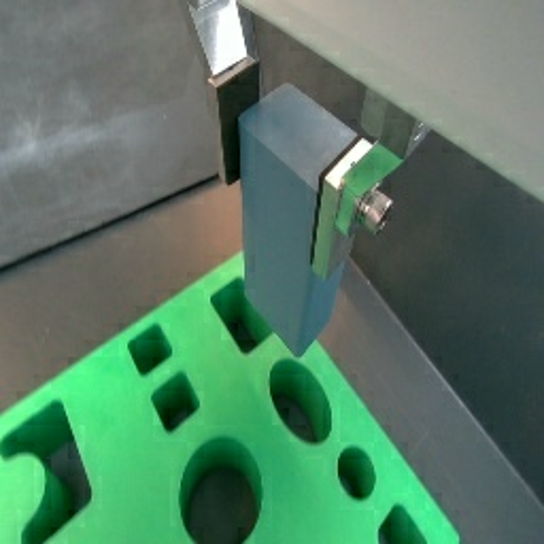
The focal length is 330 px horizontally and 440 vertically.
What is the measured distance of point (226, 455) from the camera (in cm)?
24.7

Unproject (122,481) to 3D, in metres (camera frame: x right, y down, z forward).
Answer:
(-0.090, 0.099, 0.207)

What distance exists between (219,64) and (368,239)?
0.901 ft

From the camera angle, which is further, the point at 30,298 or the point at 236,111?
the point at 30,298

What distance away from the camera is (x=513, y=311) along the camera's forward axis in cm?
27.1

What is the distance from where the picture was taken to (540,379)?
0.864ft

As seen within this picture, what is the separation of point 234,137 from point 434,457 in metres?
0.269

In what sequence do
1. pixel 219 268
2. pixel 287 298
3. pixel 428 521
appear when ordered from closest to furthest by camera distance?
1. pixel 287 298
2. pixel 428 521
3. pixel 219 268

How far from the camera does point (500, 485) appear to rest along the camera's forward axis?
279 mm

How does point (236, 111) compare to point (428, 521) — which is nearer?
point (236, 111)

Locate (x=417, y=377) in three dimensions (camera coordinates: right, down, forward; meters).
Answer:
(0.147, 0.077, 0.320)

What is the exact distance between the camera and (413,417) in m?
0.300

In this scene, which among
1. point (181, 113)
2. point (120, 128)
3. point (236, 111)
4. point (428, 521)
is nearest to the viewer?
point (236, 111)

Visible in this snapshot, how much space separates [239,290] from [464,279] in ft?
0.667

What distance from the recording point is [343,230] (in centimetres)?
11.8

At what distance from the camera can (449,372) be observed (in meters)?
0.317

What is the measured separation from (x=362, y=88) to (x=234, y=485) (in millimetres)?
307

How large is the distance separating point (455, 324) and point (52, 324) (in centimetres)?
37.7

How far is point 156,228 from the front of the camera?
0.378m

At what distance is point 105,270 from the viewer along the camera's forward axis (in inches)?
13.47

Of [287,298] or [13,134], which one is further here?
[13,134]

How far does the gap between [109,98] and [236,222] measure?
17.5 centimetres

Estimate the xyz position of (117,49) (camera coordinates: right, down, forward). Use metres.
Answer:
(-0.167, -0.189, 0.372)
